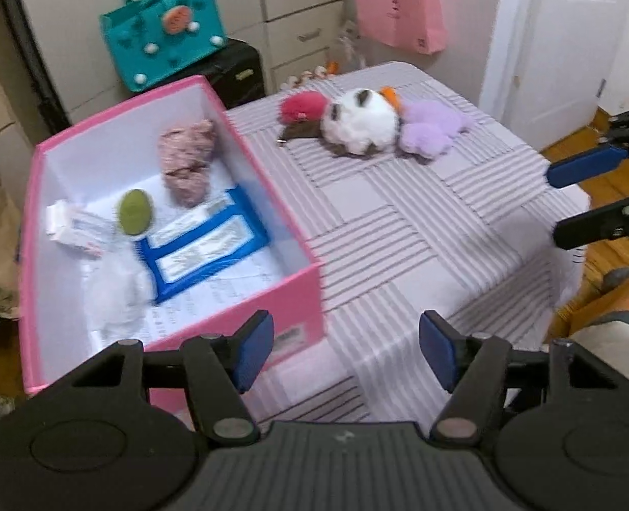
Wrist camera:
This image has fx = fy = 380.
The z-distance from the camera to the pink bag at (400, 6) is 36.2 in.
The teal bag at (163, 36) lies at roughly 30.0 in from the camera.
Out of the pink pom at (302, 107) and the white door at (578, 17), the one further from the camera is the white door.
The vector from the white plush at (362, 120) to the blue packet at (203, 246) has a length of 8.3 in.
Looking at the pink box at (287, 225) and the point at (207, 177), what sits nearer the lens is the pink box at (287, 225).
